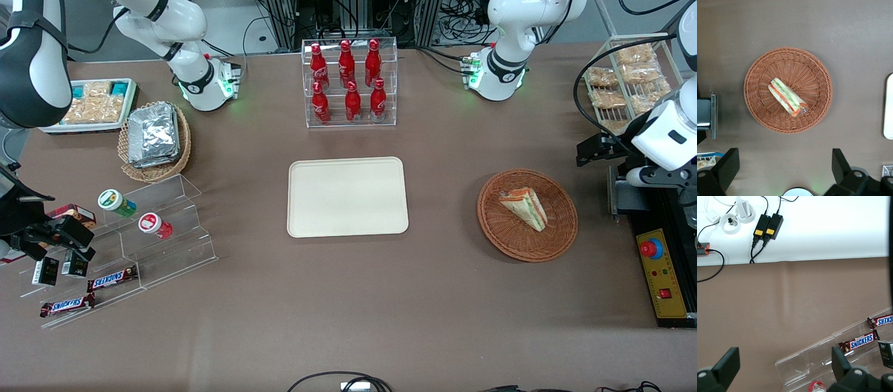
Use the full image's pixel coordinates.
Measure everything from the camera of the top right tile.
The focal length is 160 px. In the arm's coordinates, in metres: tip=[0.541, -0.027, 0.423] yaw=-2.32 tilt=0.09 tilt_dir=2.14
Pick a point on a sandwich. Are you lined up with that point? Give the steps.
Sandwich: at (788, 96)
Where the gripper would land: (796, 86)
Offset right in the image ≈ -0.025 m
Offset up in the image ≈ -0.020 m
Image right, in the arm's axes = (cos(yaw), sin(yaw)) = (cos(-2.32), sin(-2.32)) = (-0.681, -0.732)
Image up, in the arm's axes = (-sin(yaw), cos(yaw)) = (0.732, -0.681)
Move = offset right * image right + offset up * image up = -0.025 * (-0.681, -0.732) + (-0.020) * (0.732, -0.681) = (0.002, 0.032) m
New position = tip + move = (0.541, -0.027) + (0.002, 0.032) = (0.543, 0.005) m
Length of the move = sqrt(0.002^2 + 0.032^2) = 0.032 m
Lined up (within 0.02 m)? 0.032 >= 0.02, so no
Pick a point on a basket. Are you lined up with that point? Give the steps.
Basket: at (761, 61)
Where the gripper would land: (796, 86)
Offset right in the image ≈ -0.111 m
Offset up in the image ≈ 0.088 m
Image right, in the arm's axes = (cos(yaw), sin(yaw)) = (cos(-2.32), sin(-2.32)) = (-0.681, -0.732)
Image up, in the arm's axes = (-sin(yaw), cos(yaw)) = (0.732, -0.681)
Move = offset right * image right + offset up * image up = -0.111 * (-0.681, -0.732) + 0.088 * (0.732, -0.681) = (0.140, 0.021) m
New position = tip + move = (0.541, -0.027) + (0.140, 0.021) = (0.681, -0.006) m
Length of the move = sqrt(0.140^2 + 0.021^2) = 0.142 m
Lined up (within 0.02 m)? 0.142 >= 0.02, so no
